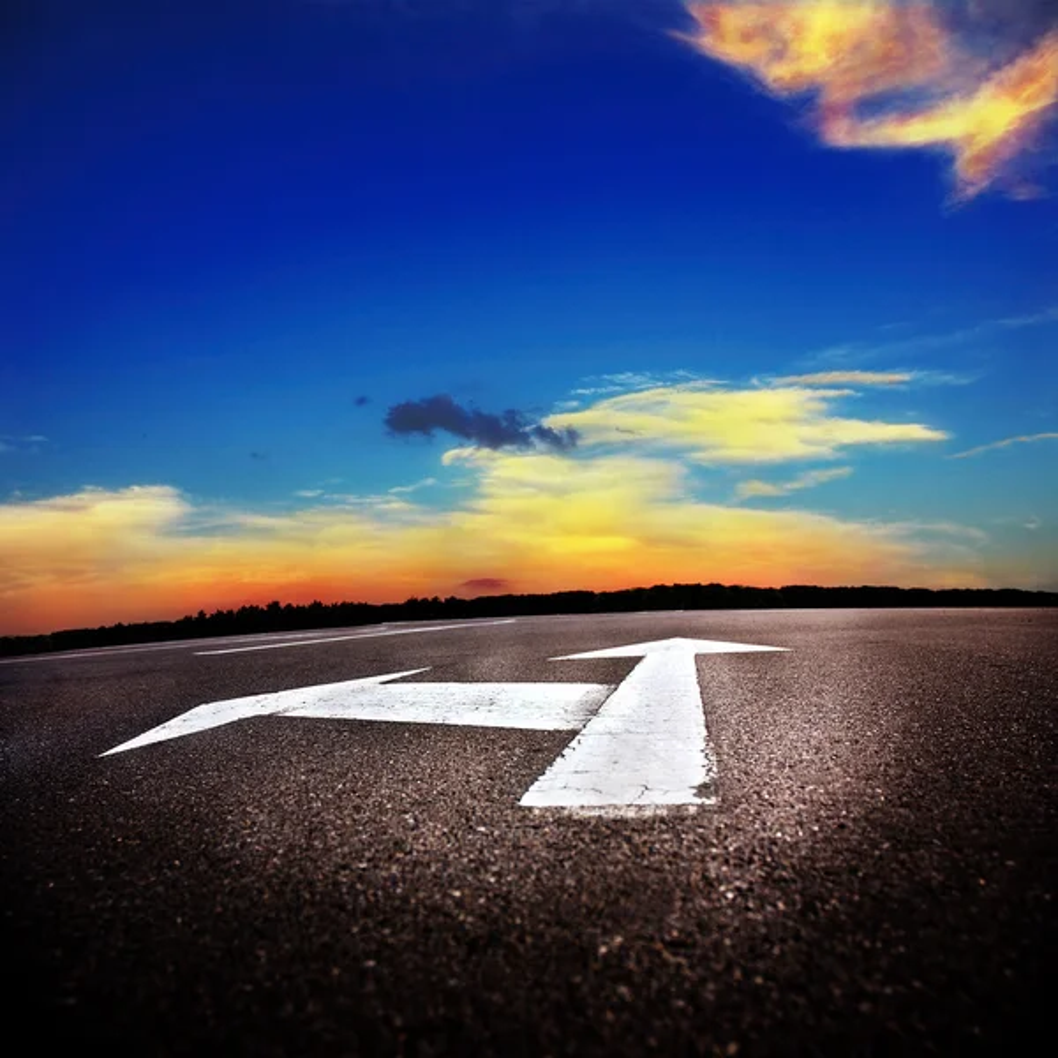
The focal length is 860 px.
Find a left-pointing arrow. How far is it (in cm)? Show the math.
Pixel: (401, 707)
Opposite edges: (104, 753), (609, 690)
Size in the image = √((609 - 104)² + (753 - 690)²) = 509 px
Real size ≈ 96.7 cm
Distance = focal length · real size / size in the image = 860 · 96.7 / 509 = 163.4 cm
